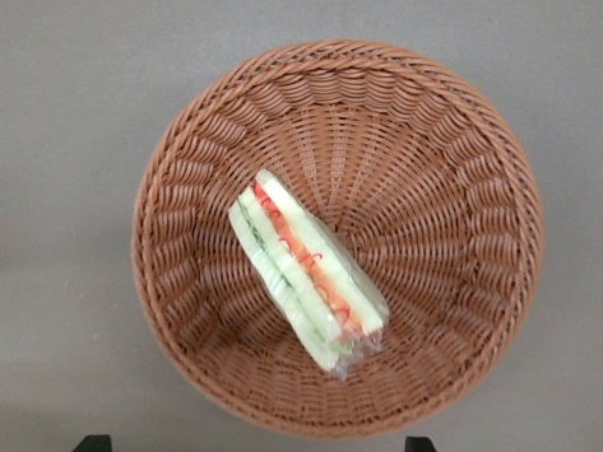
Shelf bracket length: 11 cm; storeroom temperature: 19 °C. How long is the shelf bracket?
The shelf bracket is 11 cm long.
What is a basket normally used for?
It is normally used for holding or carrying things.
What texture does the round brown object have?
It has a woven, wicker-like texture.
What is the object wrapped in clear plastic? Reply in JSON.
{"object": "sandwich"}
I want to know how far the basket at (474, 292) is from the camera.
approximately 0.390 m
Do you know how wide the basket at (474, 292) is?
approximately 0.289 m
